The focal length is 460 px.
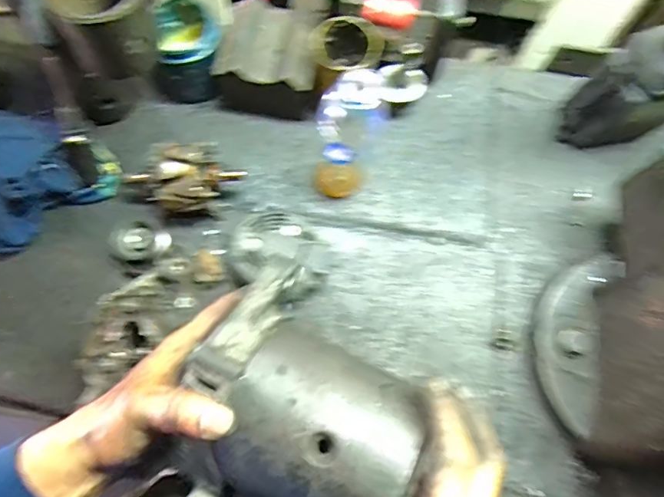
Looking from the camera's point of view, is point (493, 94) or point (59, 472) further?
point (493, 94)

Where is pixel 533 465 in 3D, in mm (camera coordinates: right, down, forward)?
(211, 228, 512)

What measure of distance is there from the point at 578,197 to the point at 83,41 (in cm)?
61.4

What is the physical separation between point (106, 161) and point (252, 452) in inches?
18.43

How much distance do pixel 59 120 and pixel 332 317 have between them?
39.3 cm

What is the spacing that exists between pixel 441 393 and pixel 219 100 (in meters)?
0.517

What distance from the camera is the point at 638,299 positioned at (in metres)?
0.483

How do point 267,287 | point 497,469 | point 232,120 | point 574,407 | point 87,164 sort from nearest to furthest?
1. point 497,469
2. point 267,287
3. point 574,407
4. point 87,164
5. point 232,120

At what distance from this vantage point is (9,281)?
1.819 feet

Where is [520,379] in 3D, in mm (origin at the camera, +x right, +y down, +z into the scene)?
(209, 146, 540)

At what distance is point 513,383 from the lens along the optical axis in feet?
1.768

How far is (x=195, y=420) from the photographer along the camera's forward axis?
25.7 centimetres

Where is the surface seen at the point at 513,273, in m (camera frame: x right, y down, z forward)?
(0.224, 0.030, 0.593)

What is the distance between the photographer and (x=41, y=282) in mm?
561

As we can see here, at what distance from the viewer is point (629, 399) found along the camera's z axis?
0.457 m

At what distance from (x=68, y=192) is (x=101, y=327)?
8.57 inches

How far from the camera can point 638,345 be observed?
1.525 feet

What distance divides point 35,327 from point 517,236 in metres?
0.614

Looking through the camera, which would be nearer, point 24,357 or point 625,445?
point 625,445

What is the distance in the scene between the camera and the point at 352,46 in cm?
58.5

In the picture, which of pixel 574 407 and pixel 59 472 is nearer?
pixel 59 472

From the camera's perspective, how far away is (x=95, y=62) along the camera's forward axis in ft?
1.540

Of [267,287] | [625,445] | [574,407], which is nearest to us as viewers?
[267,287]
